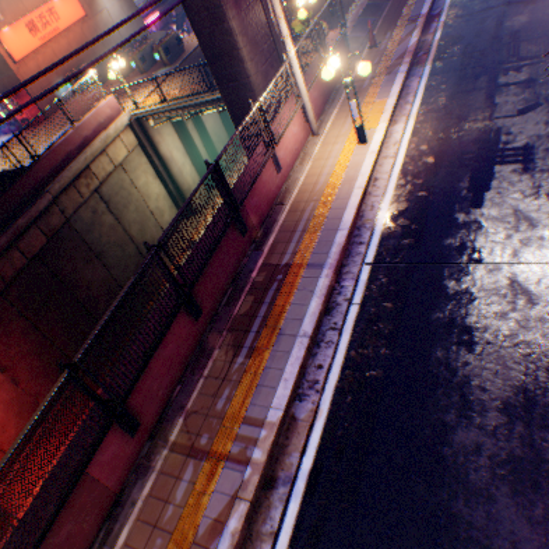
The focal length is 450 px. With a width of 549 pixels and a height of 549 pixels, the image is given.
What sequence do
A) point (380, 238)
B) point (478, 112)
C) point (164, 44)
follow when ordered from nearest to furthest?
point (380, 238) → point (478, 112) → point (164, 44)

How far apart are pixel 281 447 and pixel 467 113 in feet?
29.8

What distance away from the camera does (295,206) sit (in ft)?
34.7

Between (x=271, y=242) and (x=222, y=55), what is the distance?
646 cm

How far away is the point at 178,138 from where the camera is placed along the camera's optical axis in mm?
22401

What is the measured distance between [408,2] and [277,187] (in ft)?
38.5

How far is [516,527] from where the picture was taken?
16.7 ft

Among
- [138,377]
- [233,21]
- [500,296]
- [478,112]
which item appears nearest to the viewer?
[138,377]

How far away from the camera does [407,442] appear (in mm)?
6106

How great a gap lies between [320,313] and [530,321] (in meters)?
3.14

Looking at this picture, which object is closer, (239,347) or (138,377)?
(138,377)

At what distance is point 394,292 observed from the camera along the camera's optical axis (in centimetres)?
800

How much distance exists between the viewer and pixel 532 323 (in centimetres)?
676

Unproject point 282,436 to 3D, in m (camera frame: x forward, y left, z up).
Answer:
(6.70, -0.10, -2.43)

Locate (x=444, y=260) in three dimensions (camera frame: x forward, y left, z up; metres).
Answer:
(8.15, -2.96, 0.24)

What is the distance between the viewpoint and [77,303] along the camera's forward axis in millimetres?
18079

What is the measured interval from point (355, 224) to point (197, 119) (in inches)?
685

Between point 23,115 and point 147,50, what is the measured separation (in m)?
8.16

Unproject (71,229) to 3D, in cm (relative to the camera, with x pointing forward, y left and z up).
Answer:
(1781, 839, 184)

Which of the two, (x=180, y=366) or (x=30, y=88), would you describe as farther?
(x=30, y=88)

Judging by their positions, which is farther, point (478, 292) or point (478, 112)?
point (478, 112)

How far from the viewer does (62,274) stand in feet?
57.2

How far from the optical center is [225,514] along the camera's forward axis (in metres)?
5.94
